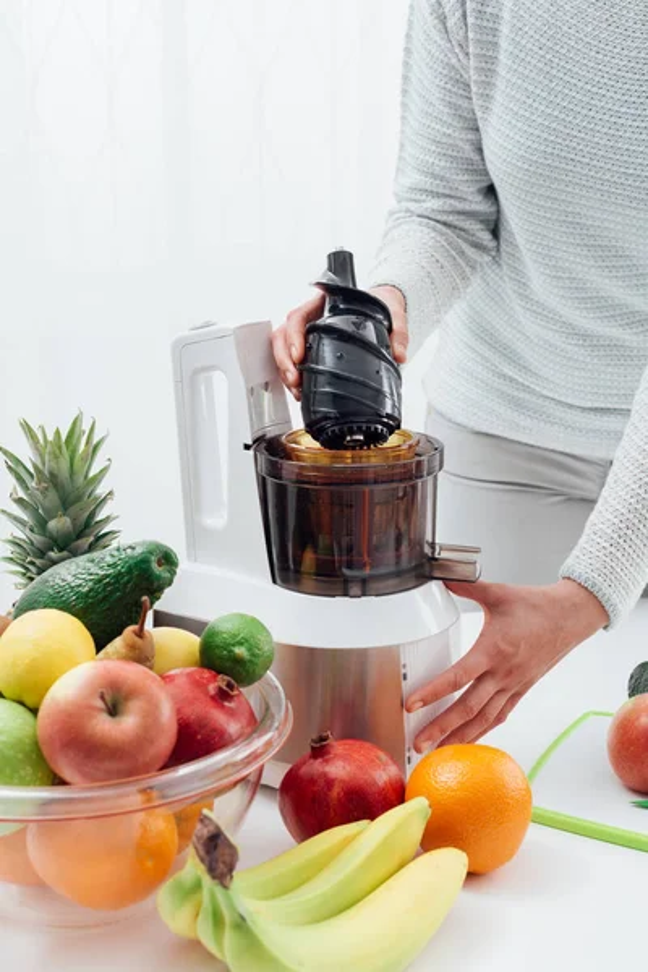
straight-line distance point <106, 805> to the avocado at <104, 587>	0.7 feet
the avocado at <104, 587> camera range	4.1 feet
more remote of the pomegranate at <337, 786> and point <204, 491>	point <204, 491>
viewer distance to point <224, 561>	4.7 feet
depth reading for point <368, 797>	4.1 feet
